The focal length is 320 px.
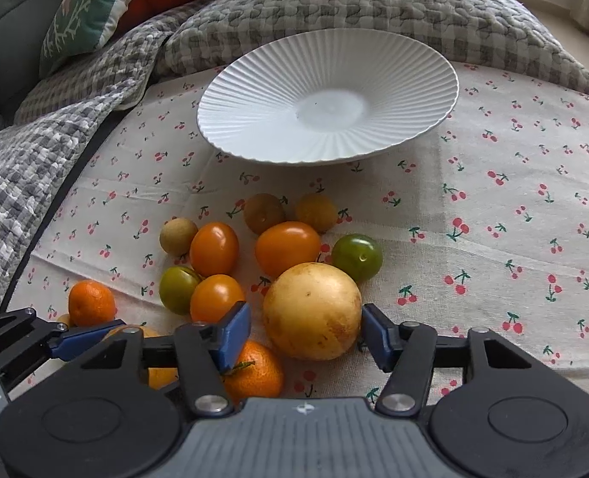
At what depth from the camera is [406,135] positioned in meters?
0.177

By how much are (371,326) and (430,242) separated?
0.294 feet

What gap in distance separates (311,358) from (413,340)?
69 mm

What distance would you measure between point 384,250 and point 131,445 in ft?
0.553

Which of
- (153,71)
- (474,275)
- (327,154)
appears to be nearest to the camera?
(474,275)

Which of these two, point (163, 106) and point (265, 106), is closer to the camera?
point (265, 106)

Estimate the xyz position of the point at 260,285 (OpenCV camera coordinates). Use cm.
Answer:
(-2.1, 2.8, 19.2)

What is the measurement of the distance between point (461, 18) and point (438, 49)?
5.1 cm

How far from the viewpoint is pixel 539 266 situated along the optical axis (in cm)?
15.7

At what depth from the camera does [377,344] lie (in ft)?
0.334

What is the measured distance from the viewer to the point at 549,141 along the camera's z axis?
20.5cm

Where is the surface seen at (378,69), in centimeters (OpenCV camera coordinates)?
(7.7, -15.7, 25.8)

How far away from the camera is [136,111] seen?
36.1 cm

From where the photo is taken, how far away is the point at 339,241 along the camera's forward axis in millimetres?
171

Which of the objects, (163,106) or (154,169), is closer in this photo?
(154,169)

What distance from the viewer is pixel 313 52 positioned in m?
0.283

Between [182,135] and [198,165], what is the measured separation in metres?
0.062

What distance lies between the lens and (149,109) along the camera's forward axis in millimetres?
352

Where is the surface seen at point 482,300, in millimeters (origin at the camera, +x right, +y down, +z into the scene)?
(107, 35, 156)

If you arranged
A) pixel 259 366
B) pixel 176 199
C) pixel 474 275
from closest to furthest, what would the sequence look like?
pixel 259 366, pixel 474 275, pixel 176 199

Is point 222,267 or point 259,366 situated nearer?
point 259,366

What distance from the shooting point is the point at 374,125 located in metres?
0.223

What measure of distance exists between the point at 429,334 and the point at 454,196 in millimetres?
137
